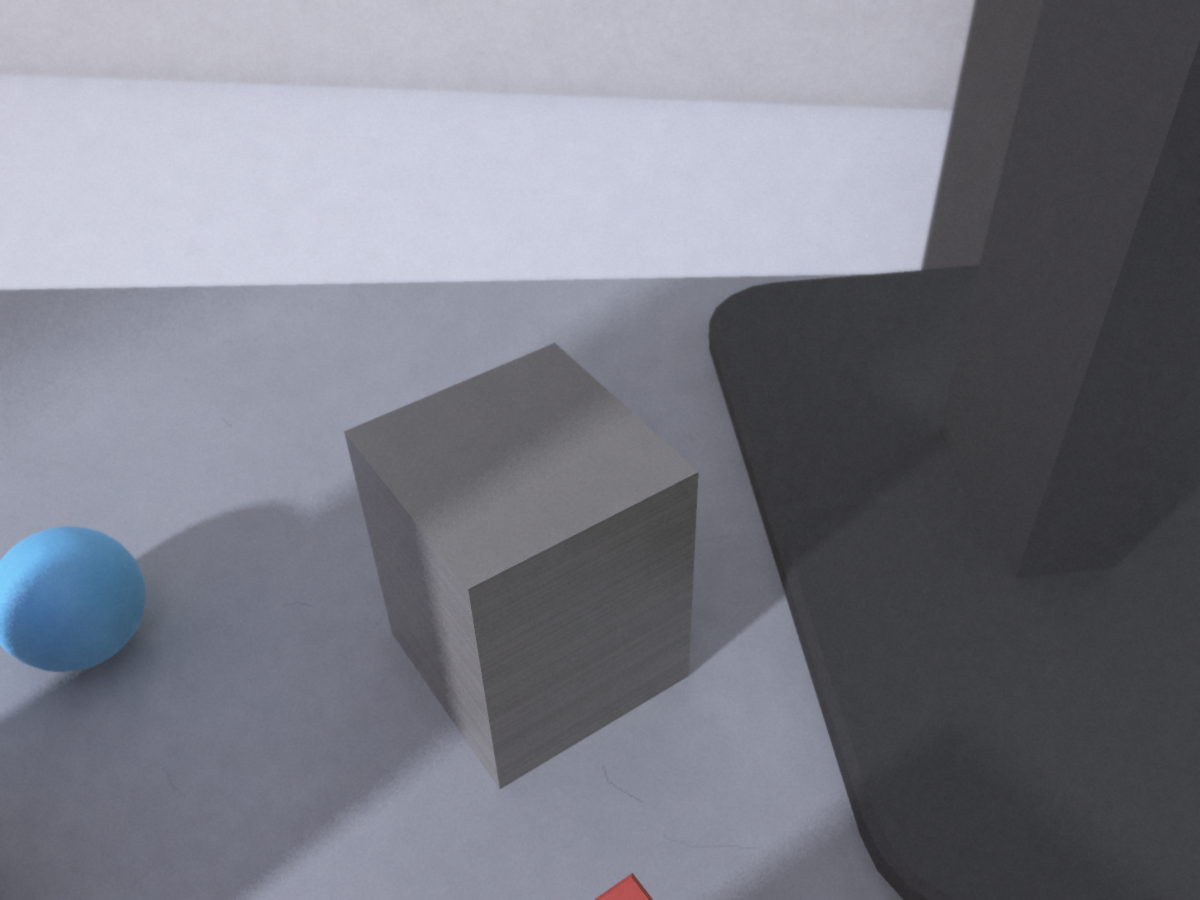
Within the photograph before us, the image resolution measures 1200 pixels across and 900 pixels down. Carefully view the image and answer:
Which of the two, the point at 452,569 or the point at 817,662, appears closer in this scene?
the point at 452,569

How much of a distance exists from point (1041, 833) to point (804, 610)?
0.232ft

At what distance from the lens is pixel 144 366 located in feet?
1.182

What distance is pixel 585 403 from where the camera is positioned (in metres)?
0.236

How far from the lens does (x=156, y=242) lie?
2.209 metres

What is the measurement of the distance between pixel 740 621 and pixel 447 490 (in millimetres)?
94

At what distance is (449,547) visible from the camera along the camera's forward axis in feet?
0.676

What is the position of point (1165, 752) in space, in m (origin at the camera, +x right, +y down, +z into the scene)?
(0.120, 0.064, 0.235)

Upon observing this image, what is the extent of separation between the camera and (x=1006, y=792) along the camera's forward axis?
22.9 cm

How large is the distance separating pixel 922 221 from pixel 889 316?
1.967m

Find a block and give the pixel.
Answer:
(530, 554)

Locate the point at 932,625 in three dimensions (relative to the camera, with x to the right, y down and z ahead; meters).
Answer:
(0.078, 0.041, 0.261)

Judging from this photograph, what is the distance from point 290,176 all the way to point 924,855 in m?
2.395

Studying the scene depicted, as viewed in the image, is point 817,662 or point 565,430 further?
point 817,662

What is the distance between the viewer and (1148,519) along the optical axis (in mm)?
285

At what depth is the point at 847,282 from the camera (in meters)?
0.369

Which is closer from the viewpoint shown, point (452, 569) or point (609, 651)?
point (452, 569)

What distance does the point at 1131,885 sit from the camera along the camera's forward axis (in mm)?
214
